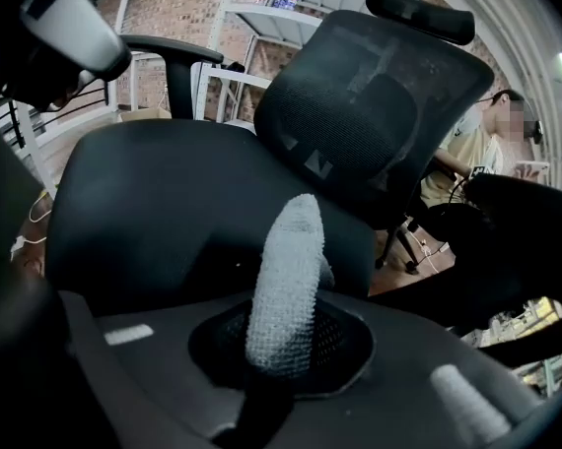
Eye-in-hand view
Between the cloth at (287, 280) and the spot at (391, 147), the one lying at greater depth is the spot at (391, 147).
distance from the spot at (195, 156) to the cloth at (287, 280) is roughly 237 millimetres
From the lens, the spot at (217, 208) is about 158 millimetres away.
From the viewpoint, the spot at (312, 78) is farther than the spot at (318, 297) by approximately 189 millimetres.
